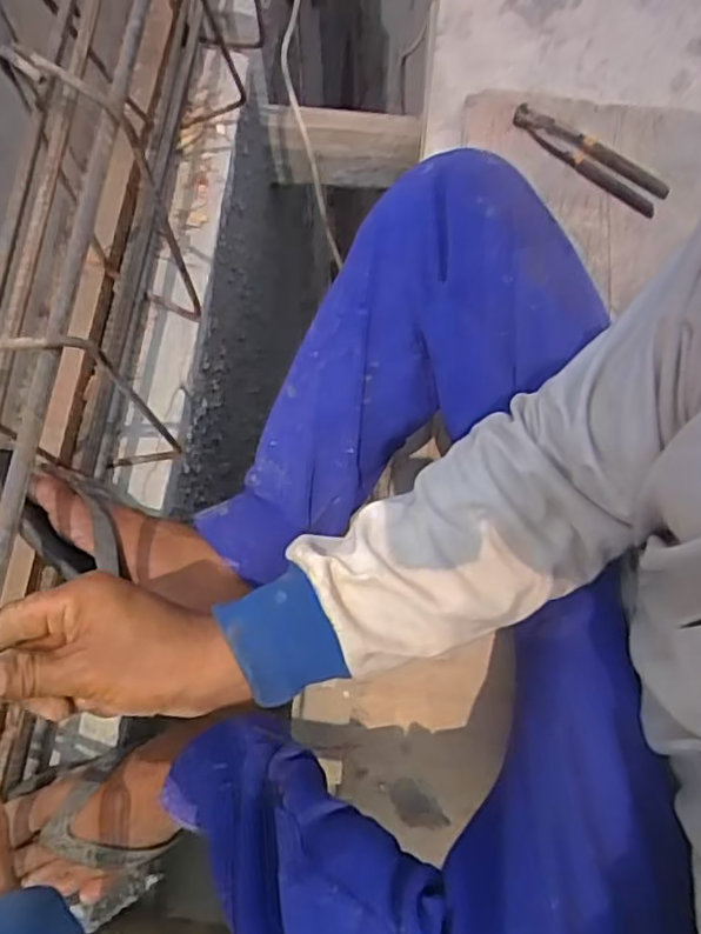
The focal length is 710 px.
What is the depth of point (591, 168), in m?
0.92
